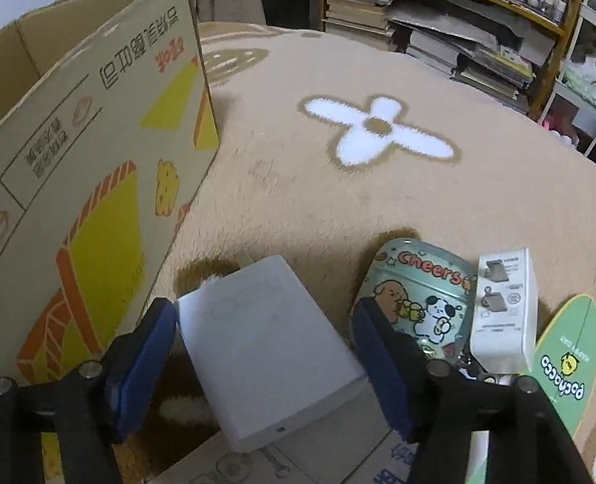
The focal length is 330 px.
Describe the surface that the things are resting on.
They are on a soft beige cloth or rug with a white flower pattern.

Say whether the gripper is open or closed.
Open

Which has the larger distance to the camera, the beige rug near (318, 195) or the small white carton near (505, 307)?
beige rug

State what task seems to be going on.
Picking up a white box

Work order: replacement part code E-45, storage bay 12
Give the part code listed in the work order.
E-45

